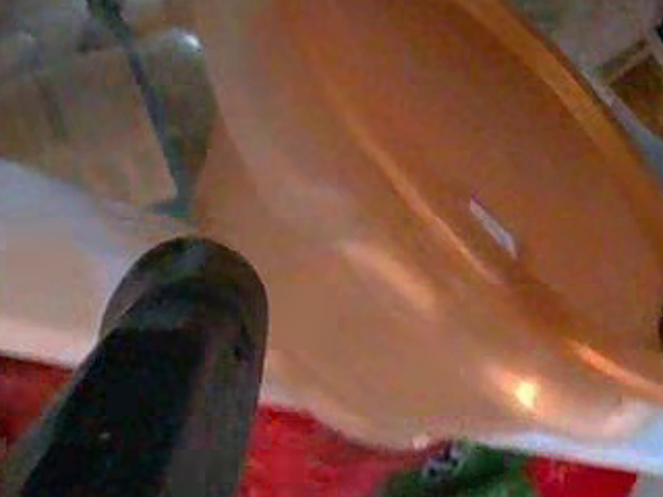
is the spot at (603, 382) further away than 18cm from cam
no
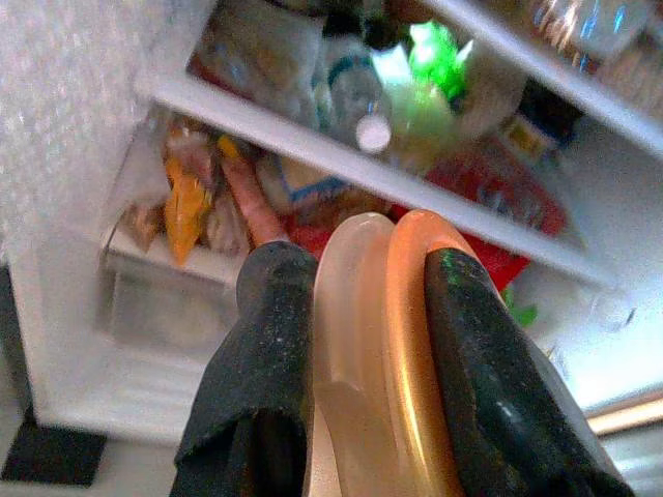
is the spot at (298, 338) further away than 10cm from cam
no
